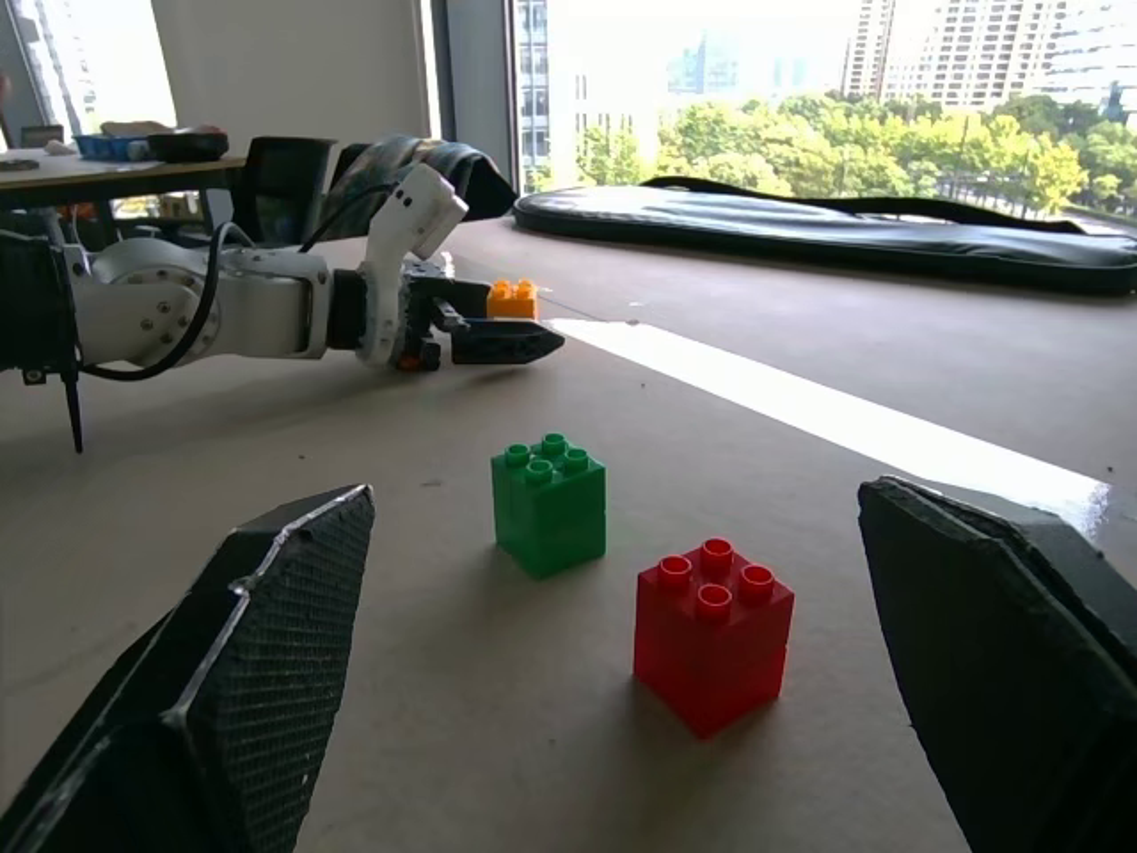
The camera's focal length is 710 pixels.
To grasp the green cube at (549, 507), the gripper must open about 4.2 centimetres.
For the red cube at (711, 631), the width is 5.1 centimetres.
